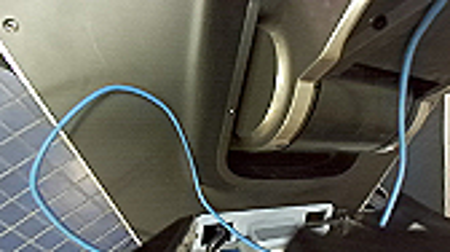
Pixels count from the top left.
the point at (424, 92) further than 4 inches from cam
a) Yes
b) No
a)
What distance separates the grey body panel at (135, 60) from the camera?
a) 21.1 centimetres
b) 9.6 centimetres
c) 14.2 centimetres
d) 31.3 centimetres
a)
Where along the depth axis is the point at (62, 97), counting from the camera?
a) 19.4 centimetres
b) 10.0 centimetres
a)
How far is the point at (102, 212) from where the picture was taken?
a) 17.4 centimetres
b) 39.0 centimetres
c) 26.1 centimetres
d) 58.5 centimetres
d)
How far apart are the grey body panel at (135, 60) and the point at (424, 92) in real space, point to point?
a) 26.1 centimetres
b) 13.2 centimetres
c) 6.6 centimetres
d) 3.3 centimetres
a)
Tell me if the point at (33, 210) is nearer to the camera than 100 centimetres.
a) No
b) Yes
b)
